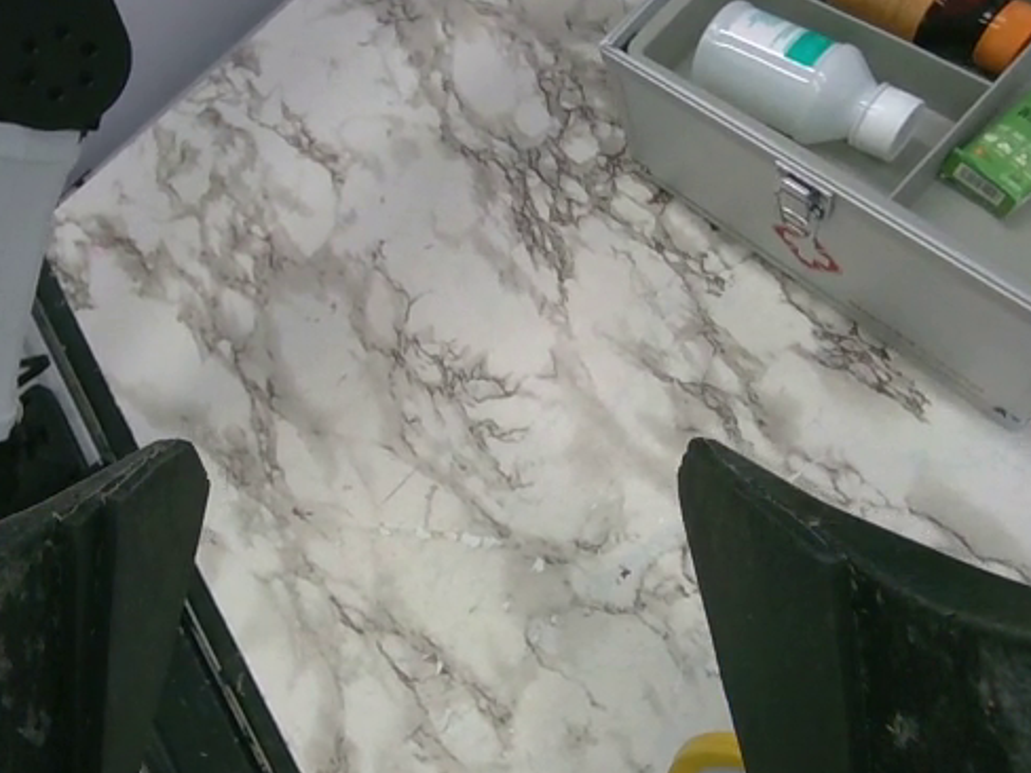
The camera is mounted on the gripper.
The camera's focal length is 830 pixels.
How far from the camera would you say the orange cap is (m)? Number only.

0.347

Looking at the white bottle, how wide is it (m)? Number only.

0.044

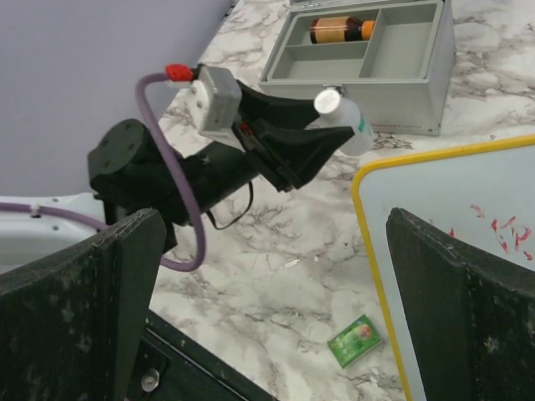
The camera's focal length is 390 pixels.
How far from the camera would you say the orange cap seen at (369, 24) is (m)? Number only.

0.556

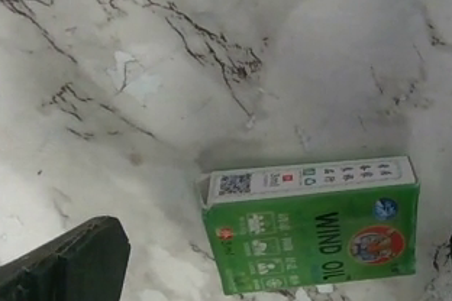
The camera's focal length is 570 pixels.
How far from the camera would you say the small green carton is (m)? Number only.

0.147

